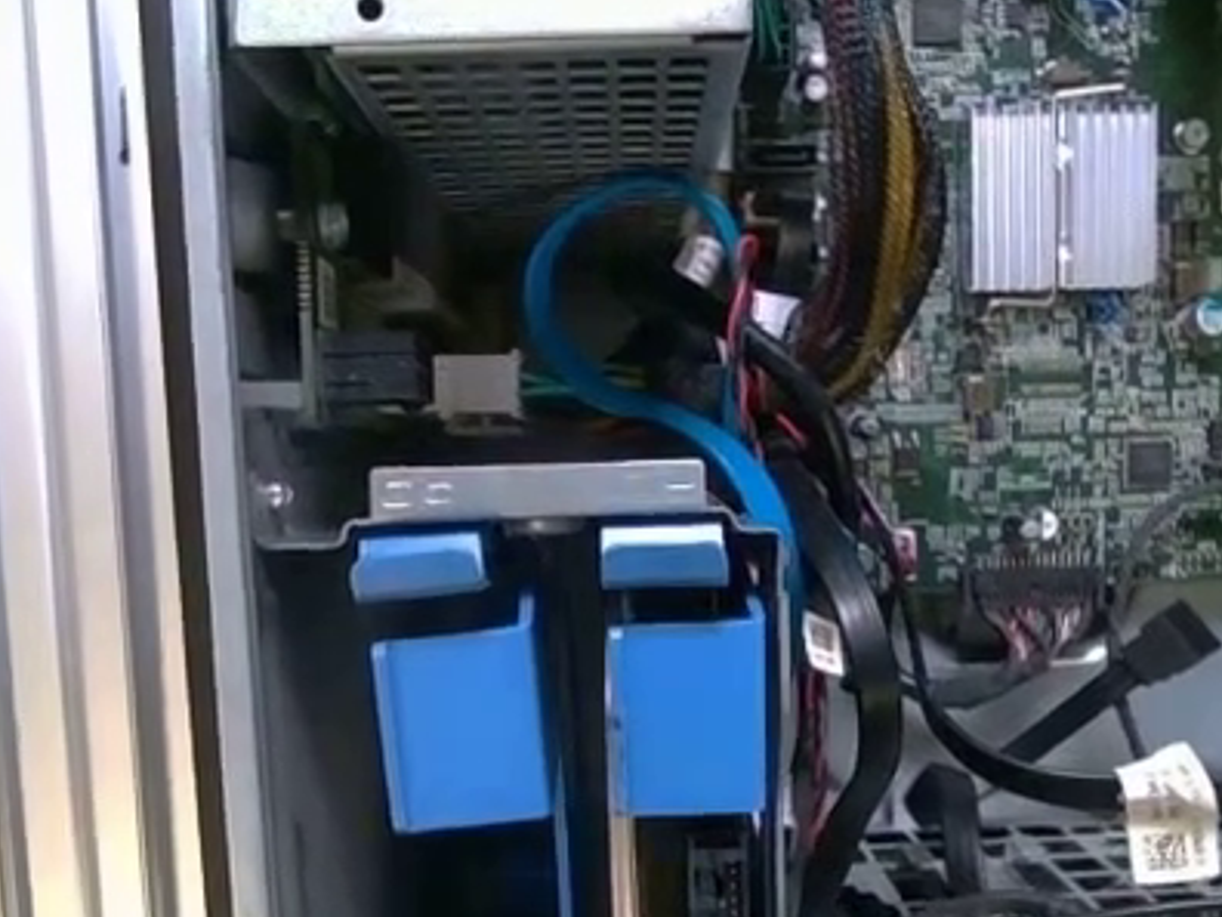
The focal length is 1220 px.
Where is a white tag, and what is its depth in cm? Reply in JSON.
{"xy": [1171, 807], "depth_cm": 20.0}
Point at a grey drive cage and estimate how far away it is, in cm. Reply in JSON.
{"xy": [547, 492], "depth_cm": 15.9}
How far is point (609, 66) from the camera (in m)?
0.15
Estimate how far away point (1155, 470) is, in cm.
29.6
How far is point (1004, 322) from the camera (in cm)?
29.1
